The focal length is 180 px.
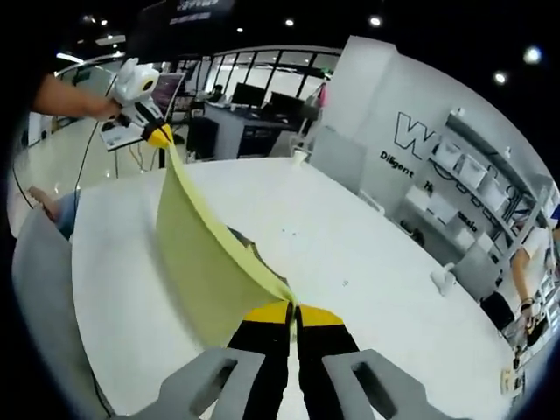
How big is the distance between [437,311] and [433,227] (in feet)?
6.312

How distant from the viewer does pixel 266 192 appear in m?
0.669

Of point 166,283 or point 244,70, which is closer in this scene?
point 166,283

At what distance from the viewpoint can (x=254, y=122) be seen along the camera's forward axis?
2002 mm

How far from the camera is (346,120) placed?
2.176 m

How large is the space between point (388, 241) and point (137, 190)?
3.119 ft

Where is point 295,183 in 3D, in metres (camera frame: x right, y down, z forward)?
(0.022, -0.162, 0.823)

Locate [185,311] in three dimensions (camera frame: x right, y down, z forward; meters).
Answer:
(-0.184, 0.162, 0.260)

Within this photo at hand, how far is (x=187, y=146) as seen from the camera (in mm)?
2411

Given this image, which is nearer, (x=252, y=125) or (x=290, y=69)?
(x=252, y=125)

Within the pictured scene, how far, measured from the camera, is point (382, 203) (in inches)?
92.91

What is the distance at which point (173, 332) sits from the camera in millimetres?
221

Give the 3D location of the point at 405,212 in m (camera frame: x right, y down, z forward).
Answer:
(1.499, -0.094, 2.087)

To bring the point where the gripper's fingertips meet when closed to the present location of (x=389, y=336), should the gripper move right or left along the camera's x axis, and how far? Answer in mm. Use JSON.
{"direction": "right", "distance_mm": 233}

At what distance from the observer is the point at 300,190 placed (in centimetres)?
78.2

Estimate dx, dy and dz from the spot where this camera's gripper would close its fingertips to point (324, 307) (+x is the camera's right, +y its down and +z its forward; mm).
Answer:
(63, 138, 242)

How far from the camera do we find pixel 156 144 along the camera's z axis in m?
0.244

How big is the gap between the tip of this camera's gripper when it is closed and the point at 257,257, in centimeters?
30.6

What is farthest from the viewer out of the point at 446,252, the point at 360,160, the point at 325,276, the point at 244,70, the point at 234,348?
the point at 244,70

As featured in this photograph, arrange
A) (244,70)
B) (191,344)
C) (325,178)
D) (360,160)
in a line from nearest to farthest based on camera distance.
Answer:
(191,344) < (325,178) < (360,160) < (244,70)

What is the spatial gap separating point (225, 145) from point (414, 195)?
2361 millimetres

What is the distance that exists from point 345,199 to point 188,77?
298.7 cm

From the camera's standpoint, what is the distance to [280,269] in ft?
1.376

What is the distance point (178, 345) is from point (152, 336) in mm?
50

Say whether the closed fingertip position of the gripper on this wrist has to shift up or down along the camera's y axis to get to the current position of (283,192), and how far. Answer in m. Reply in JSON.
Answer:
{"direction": "up", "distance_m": 0.162}

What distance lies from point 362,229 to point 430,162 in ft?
6.610

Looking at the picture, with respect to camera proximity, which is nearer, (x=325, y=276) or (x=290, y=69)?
(x=325, y=276)
